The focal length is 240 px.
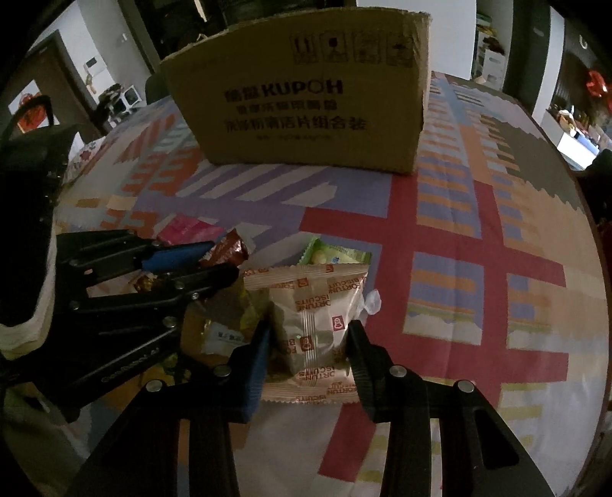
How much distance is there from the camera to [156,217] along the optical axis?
9.33 inches

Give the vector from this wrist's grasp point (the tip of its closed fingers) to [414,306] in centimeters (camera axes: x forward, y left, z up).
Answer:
(1.8, -7.0, 0.8)

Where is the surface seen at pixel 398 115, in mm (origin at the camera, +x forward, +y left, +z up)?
(142, -66, 110)

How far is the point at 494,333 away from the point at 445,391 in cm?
10.3

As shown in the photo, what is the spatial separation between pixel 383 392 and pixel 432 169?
21.5 centimetres

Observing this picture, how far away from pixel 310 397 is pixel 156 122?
0.67m

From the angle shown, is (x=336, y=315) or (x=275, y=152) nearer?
(x=336, y=315)

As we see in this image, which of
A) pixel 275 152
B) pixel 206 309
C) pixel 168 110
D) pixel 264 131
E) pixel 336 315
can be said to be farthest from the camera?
pixel 168 110

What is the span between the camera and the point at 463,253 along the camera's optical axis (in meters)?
0.16

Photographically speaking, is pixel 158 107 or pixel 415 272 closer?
pixel 415 272

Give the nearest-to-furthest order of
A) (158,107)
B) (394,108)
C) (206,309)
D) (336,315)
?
(336,315)
(394,108)
(206,309)
(158,107)

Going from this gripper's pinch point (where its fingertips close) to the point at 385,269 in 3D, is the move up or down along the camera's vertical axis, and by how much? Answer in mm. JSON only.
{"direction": "up", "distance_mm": 32}

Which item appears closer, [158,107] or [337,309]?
[337,309]

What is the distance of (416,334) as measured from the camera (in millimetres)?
139

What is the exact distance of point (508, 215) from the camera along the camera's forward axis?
6.44 inches

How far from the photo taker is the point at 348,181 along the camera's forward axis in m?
0.21

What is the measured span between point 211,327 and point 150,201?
0.21 metres

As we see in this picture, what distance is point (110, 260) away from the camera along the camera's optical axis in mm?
109

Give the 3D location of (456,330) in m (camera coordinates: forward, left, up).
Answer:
(0.133, -0.100, -0.046)

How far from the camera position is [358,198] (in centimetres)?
19.6

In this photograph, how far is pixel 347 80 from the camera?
0.13 meters

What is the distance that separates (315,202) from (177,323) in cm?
14.9

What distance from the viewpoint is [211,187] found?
0.24 meters

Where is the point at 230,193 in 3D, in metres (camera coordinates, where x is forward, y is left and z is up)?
(0.227, 0.082, 0.072)

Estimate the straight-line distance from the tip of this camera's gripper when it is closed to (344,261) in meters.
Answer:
0.05

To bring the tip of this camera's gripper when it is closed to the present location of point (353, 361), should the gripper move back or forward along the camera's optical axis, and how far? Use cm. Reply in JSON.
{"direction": "back", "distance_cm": 3.2}

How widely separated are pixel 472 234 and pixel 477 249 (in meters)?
0.01
